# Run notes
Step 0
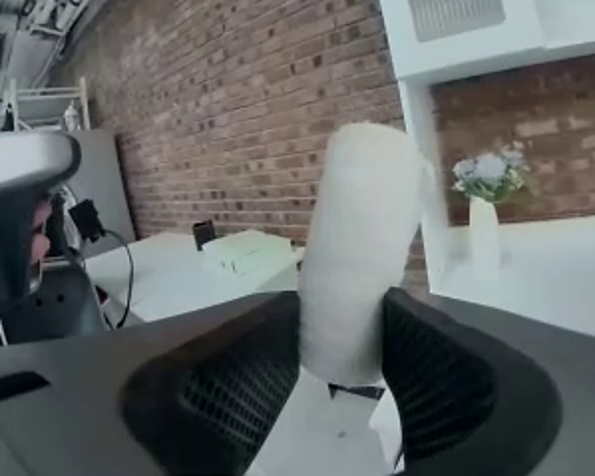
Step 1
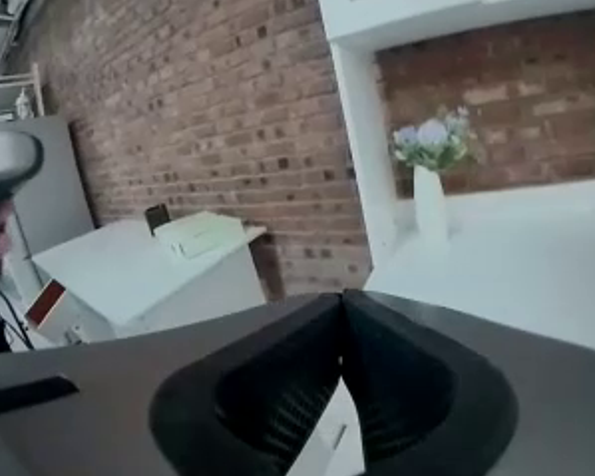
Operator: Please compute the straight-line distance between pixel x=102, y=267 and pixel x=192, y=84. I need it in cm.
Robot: roughly 80.6 centimetres
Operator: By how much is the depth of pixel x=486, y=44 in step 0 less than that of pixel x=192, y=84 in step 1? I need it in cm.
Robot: 71.6 centimetres
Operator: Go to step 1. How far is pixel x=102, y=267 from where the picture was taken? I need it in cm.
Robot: roughly 114.1 centimetres
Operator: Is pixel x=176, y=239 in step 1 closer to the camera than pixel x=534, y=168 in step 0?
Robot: no
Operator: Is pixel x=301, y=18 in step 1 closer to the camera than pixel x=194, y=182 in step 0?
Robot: yes
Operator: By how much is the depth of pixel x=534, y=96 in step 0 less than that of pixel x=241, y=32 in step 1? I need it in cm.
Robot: 30.8 centimetres
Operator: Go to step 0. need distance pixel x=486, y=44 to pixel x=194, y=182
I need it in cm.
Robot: roughly 149.4 centimetres
